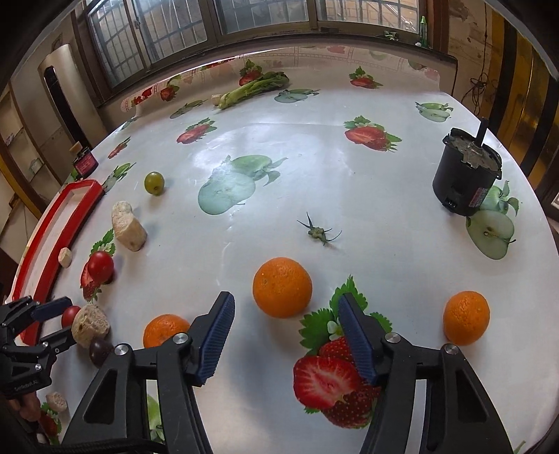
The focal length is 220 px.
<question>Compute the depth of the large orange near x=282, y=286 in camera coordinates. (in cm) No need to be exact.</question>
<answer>About 11 cm.</answer>
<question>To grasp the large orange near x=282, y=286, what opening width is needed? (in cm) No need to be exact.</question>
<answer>About 3 cm.</answer>
